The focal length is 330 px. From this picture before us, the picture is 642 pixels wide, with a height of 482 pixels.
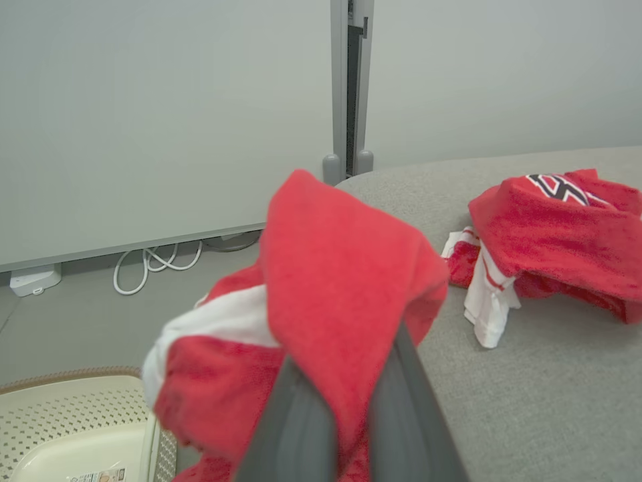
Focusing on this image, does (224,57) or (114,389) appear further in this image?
(224,57)

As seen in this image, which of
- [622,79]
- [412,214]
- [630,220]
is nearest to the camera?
[630,220]

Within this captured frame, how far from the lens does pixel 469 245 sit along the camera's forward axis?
0.290 meters

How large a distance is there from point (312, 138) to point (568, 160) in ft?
1.533

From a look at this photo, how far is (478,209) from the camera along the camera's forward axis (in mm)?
259

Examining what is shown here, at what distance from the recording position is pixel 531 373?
0.220 meters

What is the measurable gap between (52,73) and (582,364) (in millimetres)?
775

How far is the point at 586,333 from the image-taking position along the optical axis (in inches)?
9.22

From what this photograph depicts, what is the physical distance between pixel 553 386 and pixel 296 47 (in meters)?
0.603

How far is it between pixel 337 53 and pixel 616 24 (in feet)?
2.046

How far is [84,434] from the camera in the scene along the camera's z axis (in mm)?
531

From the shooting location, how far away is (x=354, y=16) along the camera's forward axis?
55.1 cm

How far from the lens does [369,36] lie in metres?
0.573

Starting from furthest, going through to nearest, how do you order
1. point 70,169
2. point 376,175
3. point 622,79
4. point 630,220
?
point 622,79 > point 70,169 > point 376,175 > point 630,220

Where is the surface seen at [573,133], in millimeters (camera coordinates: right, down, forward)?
(673, -288, 788)

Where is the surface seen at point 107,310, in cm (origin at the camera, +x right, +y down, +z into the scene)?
(-45.8, 15.0, 74.1)

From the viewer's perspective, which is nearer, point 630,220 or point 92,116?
point 630,220

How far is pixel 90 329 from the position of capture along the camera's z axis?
70.8 centimetres

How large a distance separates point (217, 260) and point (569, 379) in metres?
0.764

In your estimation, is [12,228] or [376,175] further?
[12,228]

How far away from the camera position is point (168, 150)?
25.59 inches

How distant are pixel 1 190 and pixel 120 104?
11.56 inches

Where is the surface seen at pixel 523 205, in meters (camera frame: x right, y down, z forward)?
(0.139, -0.025, 0.210)
